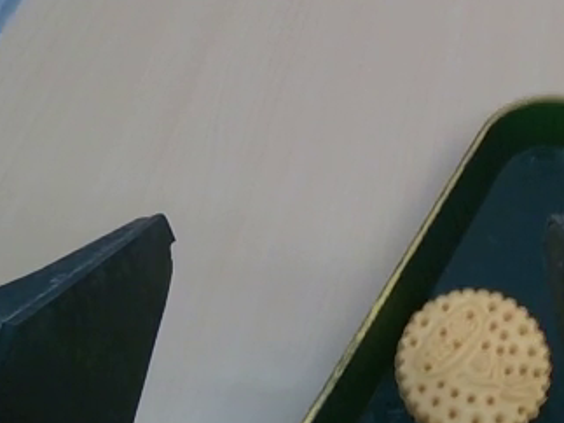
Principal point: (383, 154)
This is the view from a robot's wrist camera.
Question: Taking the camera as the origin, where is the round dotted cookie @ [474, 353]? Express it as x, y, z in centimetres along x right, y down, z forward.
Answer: (2.8, 6.2, 21.2)

